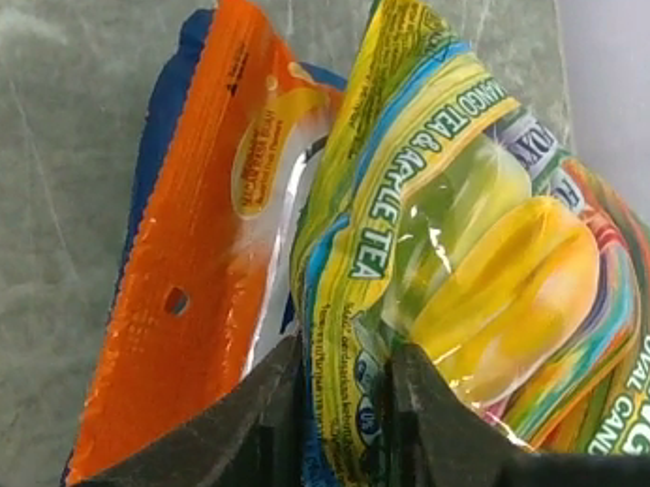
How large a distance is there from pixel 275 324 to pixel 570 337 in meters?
0.062

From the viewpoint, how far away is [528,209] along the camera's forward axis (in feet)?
0.494

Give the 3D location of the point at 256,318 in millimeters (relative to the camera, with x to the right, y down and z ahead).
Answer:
(-14, 16, 158)

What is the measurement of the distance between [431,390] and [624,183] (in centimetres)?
30.6

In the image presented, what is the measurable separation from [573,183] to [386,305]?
0.059m

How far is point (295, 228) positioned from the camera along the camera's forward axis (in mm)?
160

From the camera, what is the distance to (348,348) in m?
0.134

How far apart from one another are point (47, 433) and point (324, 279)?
0.104m

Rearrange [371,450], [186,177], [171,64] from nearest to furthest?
[371,450] → [186,177] → [171,64]

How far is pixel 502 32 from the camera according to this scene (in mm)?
334

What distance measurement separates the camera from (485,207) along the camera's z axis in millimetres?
148

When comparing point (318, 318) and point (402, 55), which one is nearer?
point (318, 318)

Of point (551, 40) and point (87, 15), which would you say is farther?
point (551, 40)

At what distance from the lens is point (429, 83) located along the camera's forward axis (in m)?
0.156

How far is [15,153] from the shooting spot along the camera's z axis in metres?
0.205

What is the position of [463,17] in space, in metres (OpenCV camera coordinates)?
(0.060, -0.097, 0.319)

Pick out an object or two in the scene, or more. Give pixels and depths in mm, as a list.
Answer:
- green snack packet (517, 275): 145 mm

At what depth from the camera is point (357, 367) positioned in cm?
13.4
